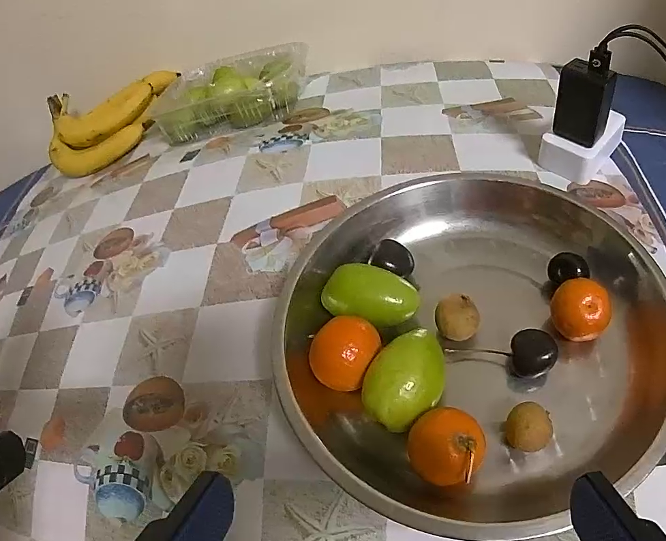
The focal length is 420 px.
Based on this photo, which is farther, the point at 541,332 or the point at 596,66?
the point at 596,66

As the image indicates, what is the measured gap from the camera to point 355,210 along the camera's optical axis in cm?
27.9

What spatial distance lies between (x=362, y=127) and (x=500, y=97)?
15.9 cm

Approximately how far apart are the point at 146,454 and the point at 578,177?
386mm

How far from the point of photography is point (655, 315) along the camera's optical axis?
0.628 ft

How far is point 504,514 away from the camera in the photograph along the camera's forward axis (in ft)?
0.50

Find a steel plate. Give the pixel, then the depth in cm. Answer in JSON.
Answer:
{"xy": [640, 272], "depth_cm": 20.9}

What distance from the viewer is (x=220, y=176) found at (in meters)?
0.41

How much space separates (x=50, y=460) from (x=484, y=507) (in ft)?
0.99

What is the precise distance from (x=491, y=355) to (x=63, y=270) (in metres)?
0.42

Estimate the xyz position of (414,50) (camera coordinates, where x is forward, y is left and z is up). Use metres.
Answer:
(0.497, -0.093, 0.299)

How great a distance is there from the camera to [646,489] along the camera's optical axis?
0.15 meters

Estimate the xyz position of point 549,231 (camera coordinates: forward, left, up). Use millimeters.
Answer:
(263, -148, 33)

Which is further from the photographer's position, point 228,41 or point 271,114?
point 228,41

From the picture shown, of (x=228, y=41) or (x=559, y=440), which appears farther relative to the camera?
(x=228, y=41)

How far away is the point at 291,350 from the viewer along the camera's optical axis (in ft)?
0.73

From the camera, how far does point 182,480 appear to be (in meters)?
0.21

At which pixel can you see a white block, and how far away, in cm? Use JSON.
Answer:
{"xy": [574, 158], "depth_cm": 29.6}

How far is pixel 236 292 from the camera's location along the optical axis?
299mm
